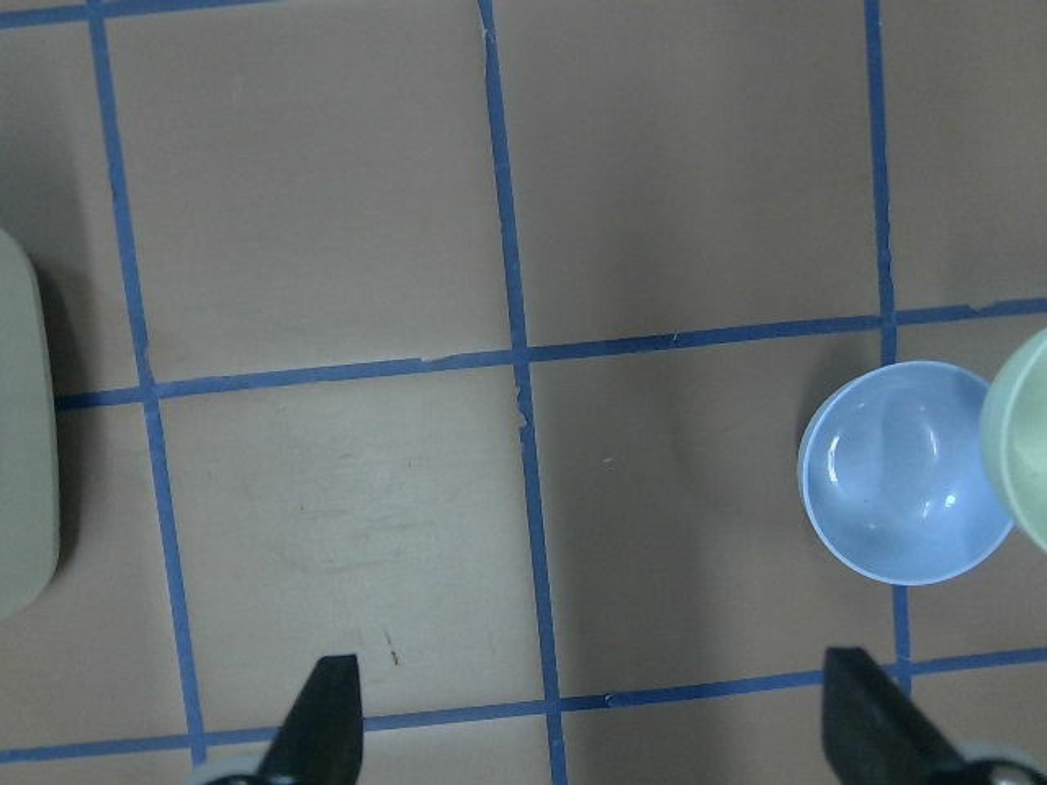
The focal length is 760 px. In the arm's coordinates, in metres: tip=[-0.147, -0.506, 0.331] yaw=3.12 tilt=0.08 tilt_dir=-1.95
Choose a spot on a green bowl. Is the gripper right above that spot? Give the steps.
Green bowl: pixel (1016, 404)
Going straight down, the gripper lands at: (537, 461)
Error right in the picture ≈ 0.257 m
Error up in the picture ≈ 0.038 m
Picture right, in the arm's axes = (cos(yaw), sin(yaw)) = (cos(3.12), sin(3.12)) = (-1.000, 0.022)
Picture up, in the arm's axes = (-sin(yaw), cos(yaw)) = (-0.022, -1.000)
Move = error right × picture right + error up × picture up = 0.257 × (-1.000, 0.022) + 0.038 × (-0.022, -1.000) = (-0.258, -0.032) m
New position = tip + move = (-0.147, -0.506) + (-0.258, -0.032) = (-0.405, -0.538) m
Length of the move = √((-0.258)² + (-0.032)²) = 0.260 m
Lined up (within 0.02 m)? 0.260 ≥ 0.02, so no
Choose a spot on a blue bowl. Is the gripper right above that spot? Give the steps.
Blue bowl: pixel (900, 499)
Going straight down, the gripper lands at: (537, 461)
Error right in the picture ≈ 0.239 m
Error up in the picture ≈ -0.030 m
Picture right, in the arm's axes = (cos(yaw), sin(yaw)) = (cos(3.12), sin(3.12)) = (-1.000, 0.022)
Picture up, in the arm's axes = (-sin(yaw), cos(yaw)) = (-0.022, -1.000)
Move = error right × picture right + error up × picture up = 0.239 × (-1.000, 0.022) + (-0.030) × (-0.022, -1.000) = (-0.238, 0.035) m
New position = tip + move = (-0.147, -0.506) + (-0.238, 0.035) = (-0.385, -0.471) m
Length of the move = √((-0.238)² + 0.035²) = 0.241 m
Lined up (within 0.02 m)? 0.241 ≥ 0.02, so no
